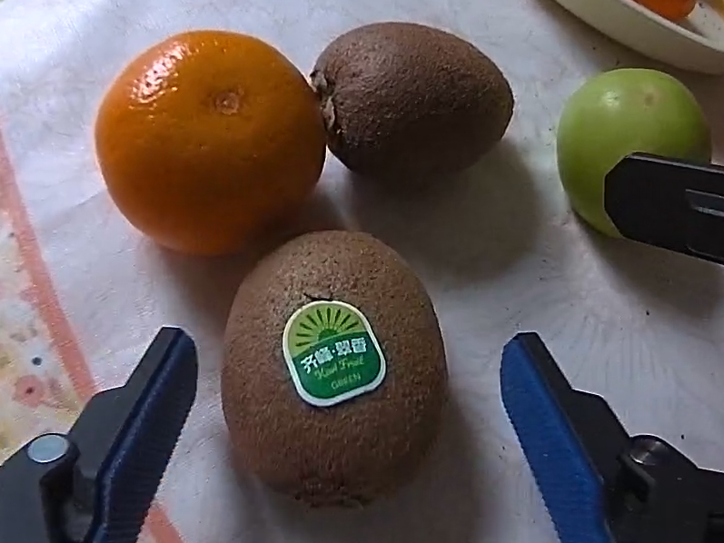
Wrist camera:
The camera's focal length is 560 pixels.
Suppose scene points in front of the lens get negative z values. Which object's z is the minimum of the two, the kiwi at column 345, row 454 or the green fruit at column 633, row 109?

the green fruit

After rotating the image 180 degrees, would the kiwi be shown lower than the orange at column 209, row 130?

no

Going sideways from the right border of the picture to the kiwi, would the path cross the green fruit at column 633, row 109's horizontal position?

yes

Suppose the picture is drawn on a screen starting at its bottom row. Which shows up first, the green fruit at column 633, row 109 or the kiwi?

the kiwi

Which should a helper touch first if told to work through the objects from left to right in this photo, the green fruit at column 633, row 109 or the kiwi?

the kiwi

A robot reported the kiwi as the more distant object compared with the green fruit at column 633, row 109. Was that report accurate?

no

